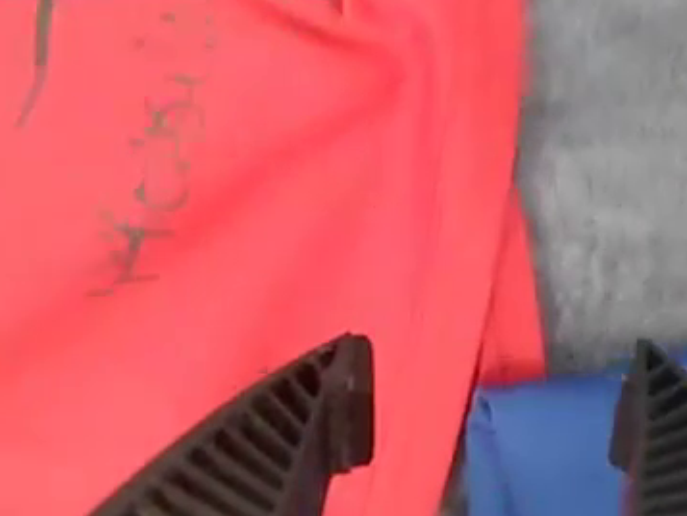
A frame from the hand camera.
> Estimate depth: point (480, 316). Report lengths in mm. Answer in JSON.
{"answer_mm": 200}
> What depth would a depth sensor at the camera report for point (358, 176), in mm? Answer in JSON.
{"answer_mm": 185}
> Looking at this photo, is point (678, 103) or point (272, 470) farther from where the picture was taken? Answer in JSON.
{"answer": "point (678, 103)"}
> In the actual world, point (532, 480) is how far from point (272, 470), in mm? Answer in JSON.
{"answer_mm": 104}
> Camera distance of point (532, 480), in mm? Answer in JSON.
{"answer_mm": 192}
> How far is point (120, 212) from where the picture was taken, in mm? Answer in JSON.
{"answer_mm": 184}
